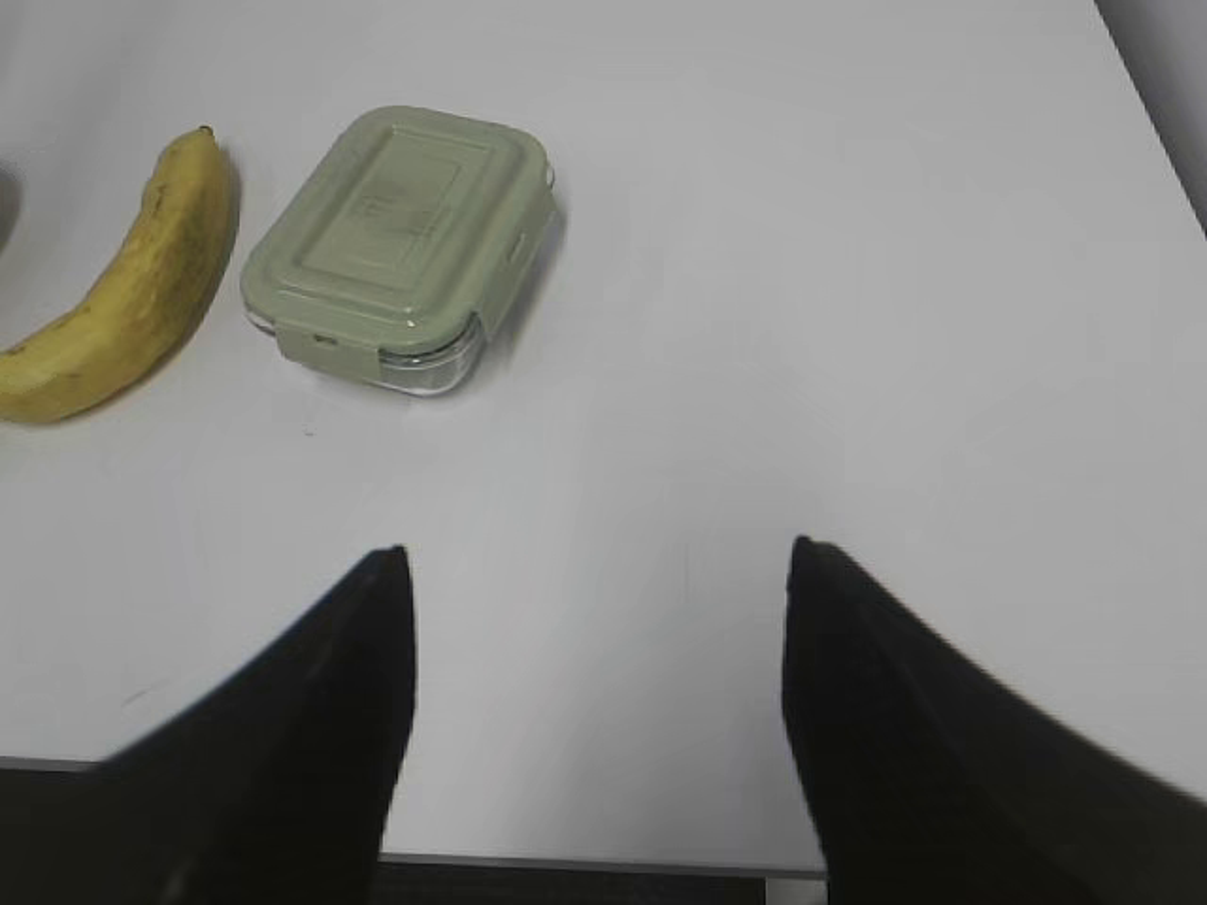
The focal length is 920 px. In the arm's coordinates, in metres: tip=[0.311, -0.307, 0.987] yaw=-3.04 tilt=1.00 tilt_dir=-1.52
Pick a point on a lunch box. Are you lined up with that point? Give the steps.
Lunch box: at (402, 249)
Going straight down, the gripper lands at: (537, 864)
Offset right in the image ≈ -0.064 m
Offset up in the image ≈ 0.230 m
Image right, in the arm's axes = (cos(yaw), sin(yaw)) = (cos(-3.04), sin(-3.04)) = (-0.995, -0.101)
Image up, in the arm's axes = (-sin(yaw), cos(yaw)) = (0.101, -0.995)
Move = offset right × image right + offset up × image up = -0.064 × (-0.995, -0.101) + 0.230 × (0.101, -0.995) = (0.087, -0.222) m
New position = tip + move = (0.311, -0.307) + (0.087, -0.222) = (0.398, -0.529) m
Length of the move = √(0.087² + (-0.222)²) = 0.238 m
Lined up (within 0.02 m)? 0.238 ≥ 0.02, so no
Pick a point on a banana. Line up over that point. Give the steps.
Banana: at (131, 283)
Going straight down, the gripper lands at: (537, 864)
Offset right in the image ≈ -0.183 m
Offset up in the image ≈ 0.232 m
Image right, in the arm's axes = (cos(yaw), sin(yaw)) = (cos(-3.04), sin(-3.04)) = (-0.995, -0.101)
Image up, in the arm's axes = (-sin(yaw), cos(yaw)) = (0.101, -0.995)
Move = offset right × image right + offset up × image up = -0.183 × (-0.995, -0.101) + 0.232 × (0.101, -0.995) = (0.206, -0.212) m
New position = tip + move = (0.311, -0.307) + (0.206, -0.212) = (0.517, -0.519) m
Length of the move = √(0.206² + (-0.212)²) = 0.296 m
Lined up already (within 0.02 m)? 0.296 ≥ 0.02, so no
